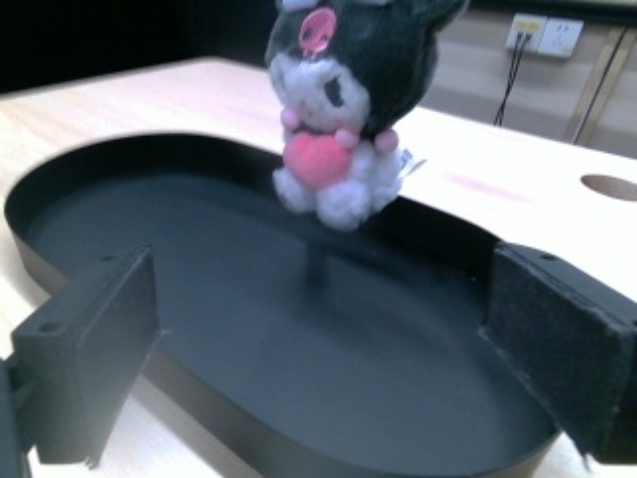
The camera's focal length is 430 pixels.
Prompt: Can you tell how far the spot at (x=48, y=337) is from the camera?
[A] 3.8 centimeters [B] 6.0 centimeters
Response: [B]

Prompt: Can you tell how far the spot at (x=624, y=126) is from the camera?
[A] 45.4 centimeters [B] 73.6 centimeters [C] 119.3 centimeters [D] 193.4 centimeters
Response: [C]

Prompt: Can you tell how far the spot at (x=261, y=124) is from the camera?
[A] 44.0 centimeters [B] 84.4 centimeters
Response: [A]

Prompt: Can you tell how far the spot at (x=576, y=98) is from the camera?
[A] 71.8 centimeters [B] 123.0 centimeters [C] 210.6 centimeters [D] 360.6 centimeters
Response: [B]

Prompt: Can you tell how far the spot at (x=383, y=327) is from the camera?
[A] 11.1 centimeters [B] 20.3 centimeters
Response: [B]

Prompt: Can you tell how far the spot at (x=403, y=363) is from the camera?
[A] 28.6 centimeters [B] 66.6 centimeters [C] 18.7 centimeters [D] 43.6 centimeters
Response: [C]

